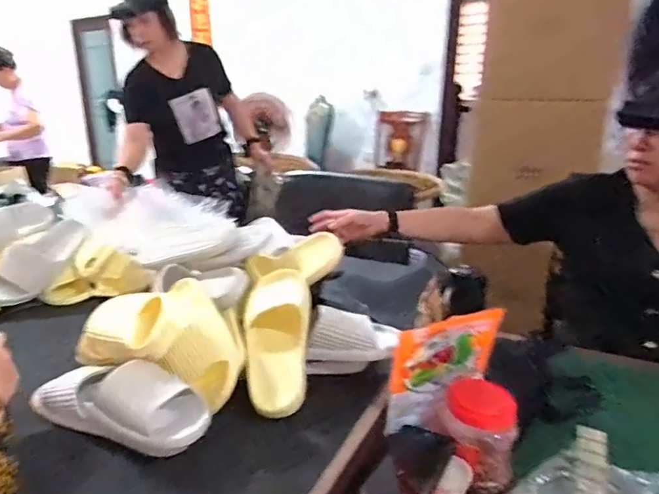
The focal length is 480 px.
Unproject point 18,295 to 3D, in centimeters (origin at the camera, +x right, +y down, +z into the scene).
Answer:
(-65.6, 10.3, 93.7)

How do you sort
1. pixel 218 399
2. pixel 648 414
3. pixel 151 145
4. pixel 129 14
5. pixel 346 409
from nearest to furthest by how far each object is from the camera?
pixel 218 399 < pixel 346 409 < pixel 648 414 < pixel 129 14 < pixel 151 145

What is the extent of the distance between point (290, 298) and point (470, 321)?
0.264 metres

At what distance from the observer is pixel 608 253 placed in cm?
130.3

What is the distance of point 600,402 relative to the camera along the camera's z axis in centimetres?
96.8

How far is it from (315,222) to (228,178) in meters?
0.908

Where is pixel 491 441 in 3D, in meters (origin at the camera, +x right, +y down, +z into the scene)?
(0.216, 0.264, 0.690)

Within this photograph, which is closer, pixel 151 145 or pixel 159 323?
pixel 159 323

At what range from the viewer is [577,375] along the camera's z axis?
3.245ft

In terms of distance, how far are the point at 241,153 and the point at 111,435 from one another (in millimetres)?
1681

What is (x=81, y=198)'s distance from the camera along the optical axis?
147.1 cm

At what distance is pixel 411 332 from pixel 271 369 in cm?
20.6

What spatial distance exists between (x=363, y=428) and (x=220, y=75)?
164.2cm

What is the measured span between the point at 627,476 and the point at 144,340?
0.683m

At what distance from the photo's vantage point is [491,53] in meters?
2.247

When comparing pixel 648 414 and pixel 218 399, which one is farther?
pixel 648 414

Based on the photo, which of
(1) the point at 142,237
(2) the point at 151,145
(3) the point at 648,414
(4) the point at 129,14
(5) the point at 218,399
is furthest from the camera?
(2) the point at 151,145

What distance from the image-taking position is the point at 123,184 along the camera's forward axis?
4.951 feet

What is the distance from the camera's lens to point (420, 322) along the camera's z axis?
0.798m

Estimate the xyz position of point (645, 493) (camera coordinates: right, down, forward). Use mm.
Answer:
(407, 322, 692)

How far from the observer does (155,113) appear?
1913 mm

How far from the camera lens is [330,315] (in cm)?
76.6
